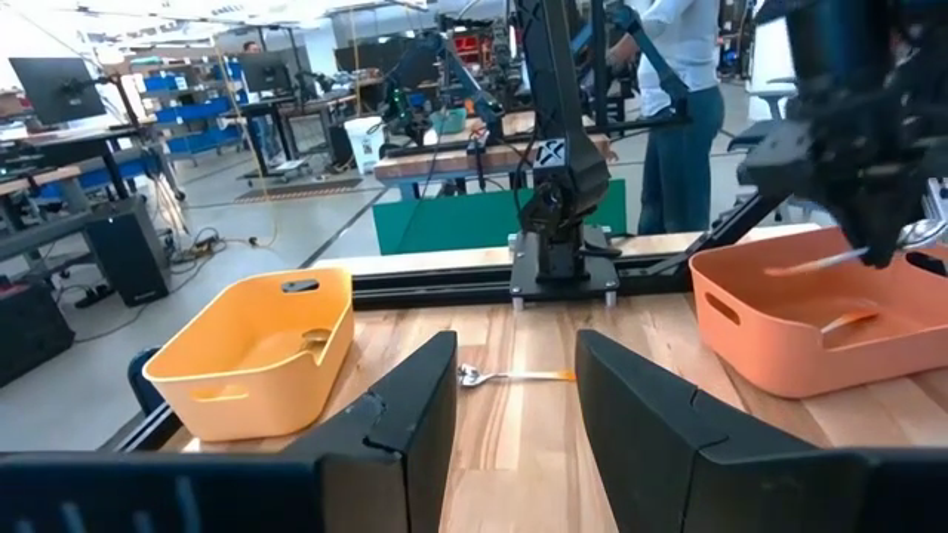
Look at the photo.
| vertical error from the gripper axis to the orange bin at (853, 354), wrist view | 4.8 inches down |
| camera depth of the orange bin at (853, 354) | 13.8 inches |
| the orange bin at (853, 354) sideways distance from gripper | 10.5 inches right |
